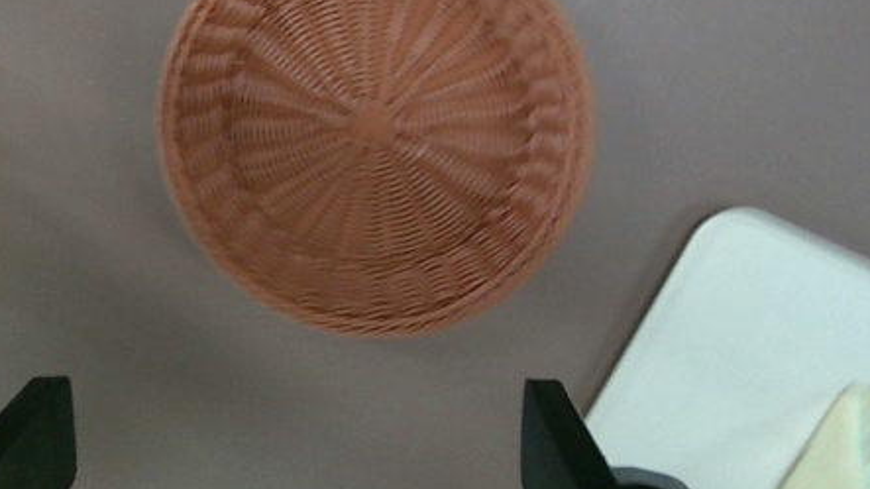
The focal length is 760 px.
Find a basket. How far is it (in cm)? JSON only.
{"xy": [380, 114], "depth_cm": 54.8}
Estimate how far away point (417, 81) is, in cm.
54.1
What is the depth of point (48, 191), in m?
0.604
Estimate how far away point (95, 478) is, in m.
0.647
